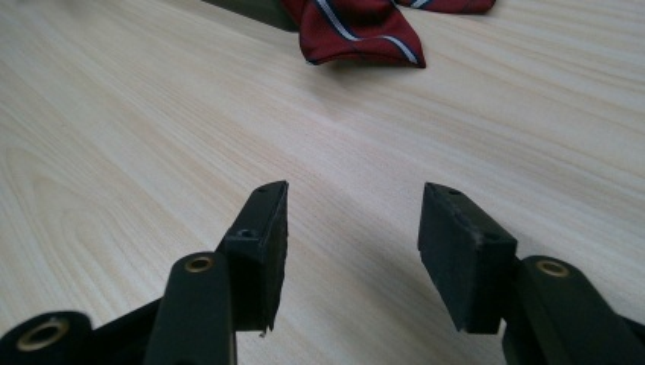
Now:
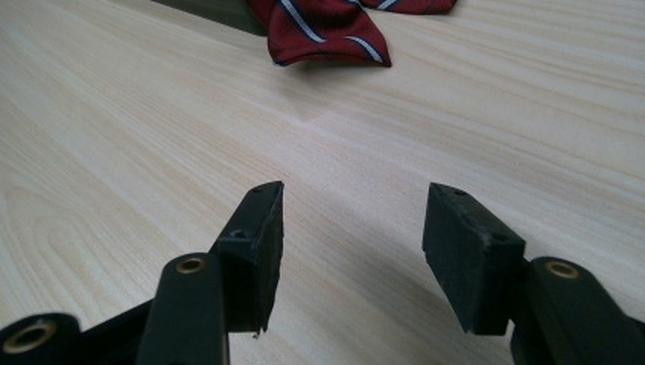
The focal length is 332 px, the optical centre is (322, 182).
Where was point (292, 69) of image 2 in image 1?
[324, 67]
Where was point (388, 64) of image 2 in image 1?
[423, 66]
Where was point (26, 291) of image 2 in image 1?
[55, 282]
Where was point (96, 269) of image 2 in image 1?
[124, 265]
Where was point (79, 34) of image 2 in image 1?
[104, 24]
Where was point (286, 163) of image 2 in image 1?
[316, 164]
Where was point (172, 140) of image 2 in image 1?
[199, 136]
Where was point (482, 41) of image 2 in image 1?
[522, 44]
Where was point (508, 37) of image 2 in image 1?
[550, 40]
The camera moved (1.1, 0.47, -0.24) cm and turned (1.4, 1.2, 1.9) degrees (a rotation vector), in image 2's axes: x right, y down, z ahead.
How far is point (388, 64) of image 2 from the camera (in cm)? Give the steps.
Same point in image 1: (423, 66)
Lens distortion: small
Corrected for the turn = (423, 66) rotated by (-1.4, -1.2, -1.9) degrees = (411, 73)
Parallax in x = 411 - 388 = 23 px
Pixels from centre = 411 - 322 = 89 px
Depth = (focal length · move right - pixels from centre · move ahead) / parallax = (332 · 1.1 - 89 · (-0.24)) / 23 = (365.2 - (-21.36)) / 23 = 386.56 / 23 = 16.8 cm
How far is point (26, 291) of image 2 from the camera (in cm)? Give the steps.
Same point in image 1: (55, 282)
Lens distortion: small
Corrected for the turn = (55, 282) rotated by (-1.4, -1.2, -1.9) degrees = (45, 302)
Parallax in x = 45 - 26 = 19 px
Pixels from centre = 45 - 322 = -277 px
Depth = (focal length · move right - pixels from centre · move ahead) / parallax = (332 · 1.1 - (-277) · (-0.24)) / 19 = (365.2 - 66.48) / 19 = 298.72 / 19 = 15.7 cm
